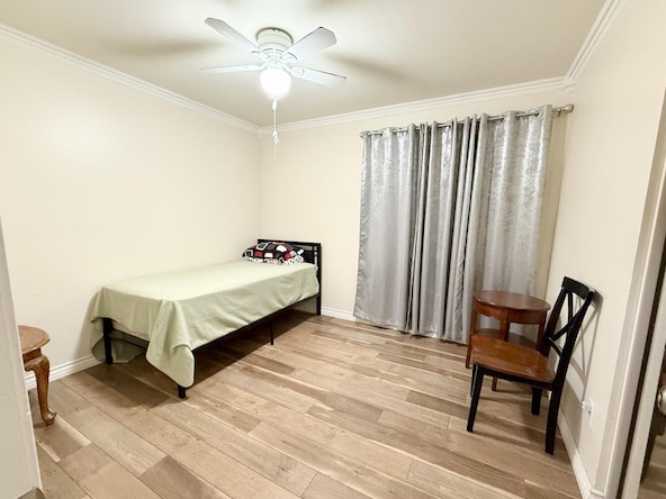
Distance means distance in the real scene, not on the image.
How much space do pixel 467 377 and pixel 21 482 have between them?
98.5 inches

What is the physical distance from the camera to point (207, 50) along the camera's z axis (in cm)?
205

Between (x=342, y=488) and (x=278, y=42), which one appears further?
(x=278, y=42)

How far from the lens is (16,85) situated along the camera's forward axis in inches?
74.9

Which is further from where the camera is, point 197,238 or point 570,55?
point 197,238

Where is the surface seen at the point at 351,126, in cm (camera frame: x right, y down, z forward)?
(20, -133, 324)

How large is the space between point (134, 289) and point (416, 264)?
243 cm

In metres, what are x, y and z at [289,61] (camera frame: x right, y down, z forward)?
(-0.28, -1.20, 1.92)

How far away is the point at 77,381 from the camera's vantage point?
6.99 feet

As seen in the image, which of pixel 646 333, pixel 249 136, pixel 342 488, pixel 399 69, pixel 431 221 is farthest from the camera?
pixel 249 136

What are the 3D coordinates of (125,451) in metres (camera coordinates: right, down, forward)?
(-1.09, 1.06, 1.52)

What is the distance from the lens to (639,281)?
113 centimetres

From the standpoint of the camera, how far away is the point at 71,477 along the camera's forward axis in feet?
4.50

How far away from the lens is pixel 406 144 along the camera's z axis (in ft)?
9.53

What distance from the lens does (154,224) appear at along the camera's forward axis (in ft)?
8.94

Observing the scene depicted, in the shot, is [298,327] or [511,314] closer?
[511,314]

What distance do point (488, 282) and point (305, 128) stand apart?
2580 mm

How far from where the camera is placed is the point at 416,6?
161cm

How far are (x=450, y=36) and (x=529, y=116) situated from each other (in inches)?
42.3

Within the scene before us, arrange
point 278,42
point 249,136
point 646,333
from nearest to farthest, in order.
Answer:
point 646,333, point 278,42, point 249,136

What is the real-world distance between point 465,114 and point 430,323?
2.01 m

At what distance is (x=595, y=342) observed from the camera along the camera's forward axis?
4.67 ft

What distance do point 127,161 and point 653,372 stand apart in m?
3.45
